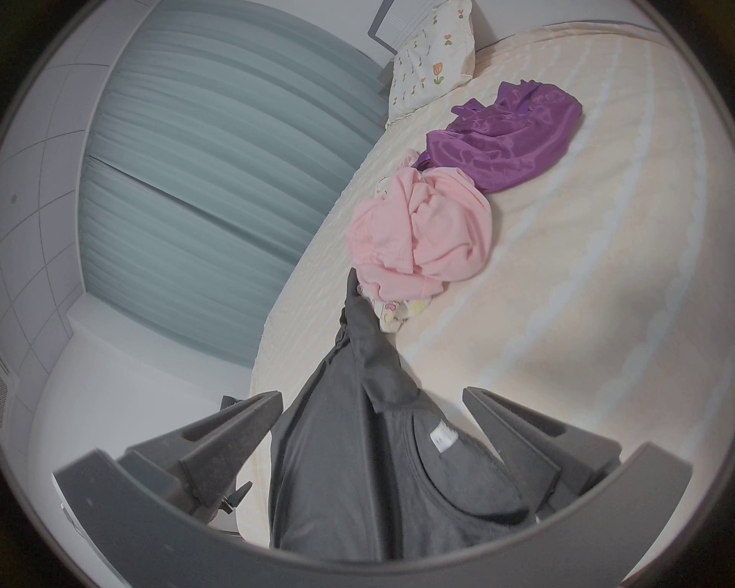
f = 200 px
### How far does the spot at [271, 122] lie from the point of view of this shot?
Roughly 980 mm

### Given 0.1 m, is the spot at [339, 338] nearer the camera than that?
No

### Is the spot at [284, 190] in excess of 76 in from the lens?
No

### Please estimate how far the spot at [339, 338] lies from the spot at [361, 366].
Roughly 116 mm

